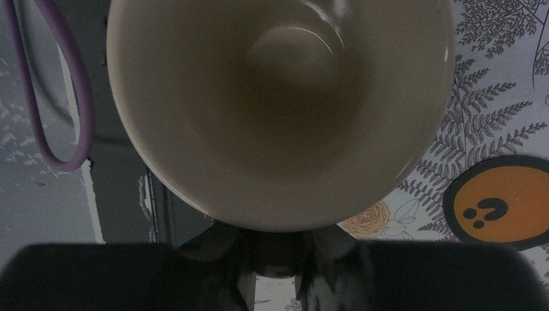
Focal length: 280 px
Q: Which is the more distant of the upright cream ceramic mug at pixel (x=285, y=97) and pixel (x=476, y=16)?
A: Pixel (x=476, y=16).
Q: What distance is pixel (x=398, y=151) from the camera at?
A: Approx. 0.091 m.
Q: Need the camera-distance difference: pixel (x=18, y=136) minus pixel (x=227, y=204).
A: Approx. 0.168 m.
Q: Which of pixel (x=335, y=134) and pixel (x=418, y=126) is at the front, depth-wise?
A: Pixel (x=418, y=126).
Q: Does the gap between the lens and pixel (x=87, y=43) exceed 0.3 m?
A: Nope.
